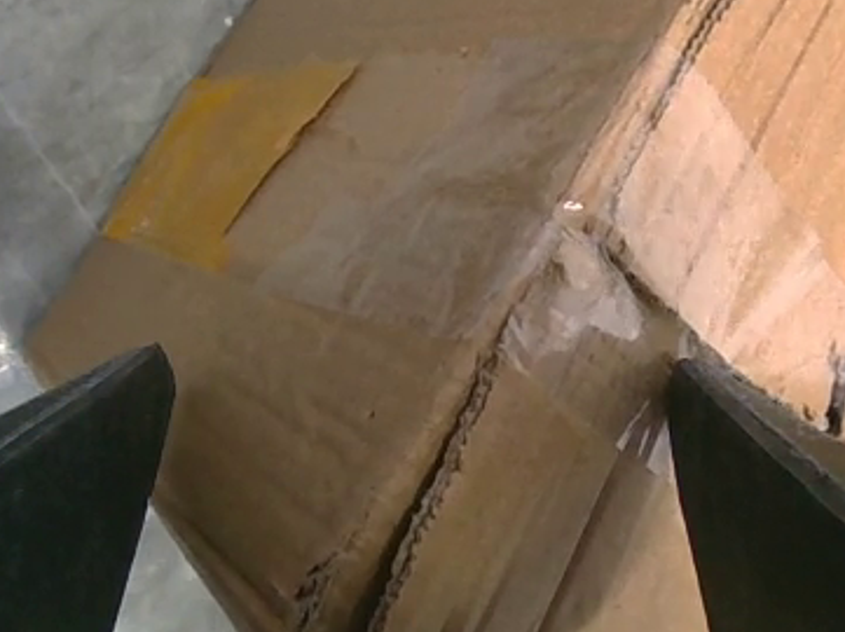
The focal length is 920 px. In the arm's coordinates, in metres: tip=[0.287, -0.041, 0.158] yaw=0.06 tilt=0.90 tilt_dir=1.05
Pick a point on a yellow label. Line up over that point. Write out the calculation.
Yellow label: pixel (232, 127)
Where the gripper would land: (414, 376)
Error right in the picture ≈ 0.006 m, ignoring height (the point only appears left of the landing spot because of the viewpoint)
Error up in the picture ≈ 0.039 m
Picture right, in the arm's axes = (cos(yaw), sin(yaw)) = (cos(0.06), sin(0.06)) = (0.998, 0.060)
Picture up, in the arm's axes = (-sin(yaw), cos(yaw)) = (-0.060, 0.998)
Move = error right × picture right + error up × picture up = 0.006 × (0.998, 0.060) + 0.039 × (-0.060, 0.998) = (0.004, 0.039) m
Goal = tip + move = (0.287, -0.041) + (0.004, 0.039) = (0.291, -0.002) m
Length of the move = √(0.004² + 0.039²) = 0.039 m
Lined up to begin with (within 0.02 m)? 0.039 ≥ 0.02, so no
